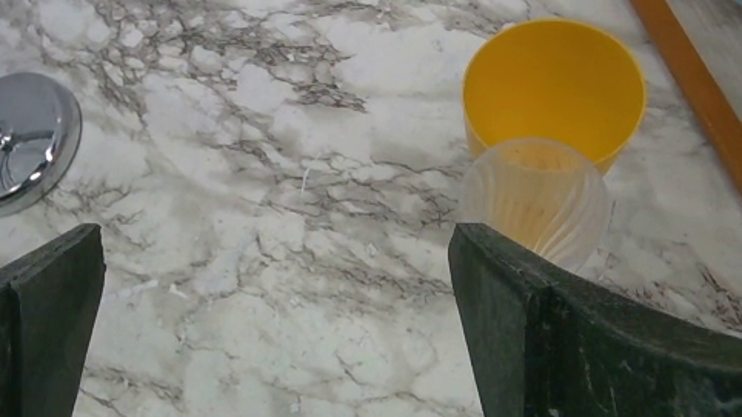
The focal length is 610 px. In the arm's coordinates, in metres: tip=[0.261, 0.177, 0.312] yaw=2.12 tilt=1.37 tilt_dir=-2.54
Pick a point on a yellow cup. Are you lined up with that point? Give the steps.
Yellow cup: pixel (554, 90)
Spot straight below the gripper: (405, 383)
Offset right in the picture ≈ 0.105 m
Offset up in the picture ≈ 0.126 m
Picture right, in the arm's axes = (cos(yaw), sin(yaw)) = (cos(2.12), sin(2.12)) = (-0.522, 0.853)
Picture up, in the arm's axes = (-sin(yaw), cos(yaw)) = (-0.853, -0.522)
Move = offset right × picture right + offset up × picture up = 0.105 × (-0.522, 0.853) + 0.126 × (-0.853, -0.522) = (-0.162, 0.024) m
Goal = tip + move = (0.261, 0.177) + (-0.162, 0.024) = (0.099, 0.201) m
Distance to move = √((-0.162)² + 0.024²) = 0.164 m
Lined up (within 0.02 m)? 0.164 ≥ 0.02, so no
